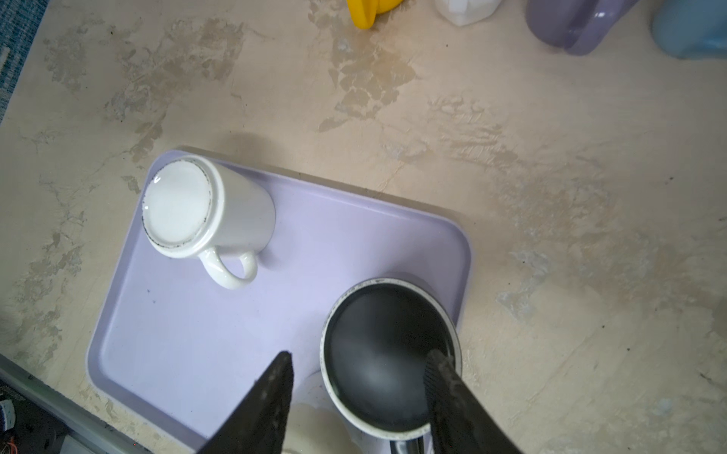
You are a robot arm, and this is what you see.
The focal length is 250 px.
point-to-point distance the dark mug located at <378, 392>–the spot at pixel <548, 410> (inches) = 6.4
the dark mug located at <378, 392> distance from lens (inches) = 5.5
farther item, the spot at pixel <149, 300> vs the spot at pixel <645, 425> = spot at pixel <149, 300>
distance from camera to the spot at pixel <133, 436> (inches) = 11.1
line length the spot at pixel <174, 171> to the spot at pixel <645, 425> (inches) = 16.0
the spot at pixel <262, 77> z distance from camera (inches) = 12.3
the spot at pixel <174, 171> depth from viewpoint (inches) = 8.4
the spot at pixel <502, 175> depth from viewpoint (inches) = 9.3
